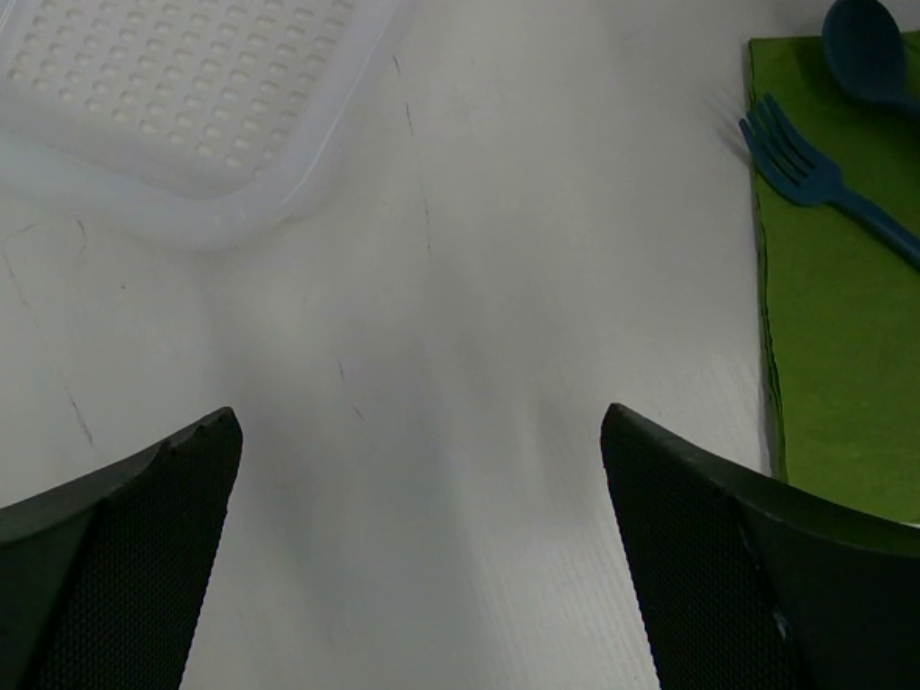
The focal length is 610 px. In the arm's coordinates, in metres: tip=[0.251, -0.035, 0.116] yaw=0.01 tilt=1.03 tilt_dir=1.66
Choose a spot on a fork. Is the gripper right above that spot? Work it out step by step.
Fork: at (792, 166)
Where the gripper would land: (453, 419)
Gap right in the picture: about 0.138 m
Gap up in the picture: about 0.098 m
Picture right, in the arm's axes = (cos(yaw), sin(yaw)) = (cos(0.01), sin(0.01)) = (1.000, 0.010)
Picture up, in the arm's axes = (-sin(yaw), cos(yaw)) = (-0.010, 1.000)
Move = gap right * picture right + gap up * picture up = 0.138 * (1.000, 0.010) + 0.098 * (-0.010, 1.000) = (0.137, 0.099) m
Target = tip + move = (0.251, -0.035) + (0.137, 0.099) = (0.388, 0.064) m
Length of the move = sqrt(0.137^2 + 0.099^2) = 0.169 m
Lined up (within 0.02 m)? 0.169 >= 0.02, so no
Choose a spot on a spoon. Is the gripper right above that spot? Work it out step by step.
Spoon: at (862, 41)
Where the gripper would land: (453, 419)
Gap right in the picture: about 0.165 m
Gap up in the picture: about 0.143 m
Picture right, in the arm's axes = (cos(yaw), sin(yaw)) = (cos(0.01), sin(0.01)) = (1.000, 0.010)
Picture up, in the arm's axes = (-sin(yaw), cos(yaw)) = (-0.010, 1.000)
Move = gap right * picture right + gap up * picture up = 0.165 * (1.000, 0.010) + 0.143 * (-0.010, 1.000) = (0.164, 0.145) m
Target = tip + move = (0.251, -0.035) + (0.164, 0.145) = (0.415, 0.110) m
Length of the move = sqrt(0.164^2 + 0.145^2) = 0.219 m
Lined up (within 0.02 m)? 0.219 >= 0.02, so no
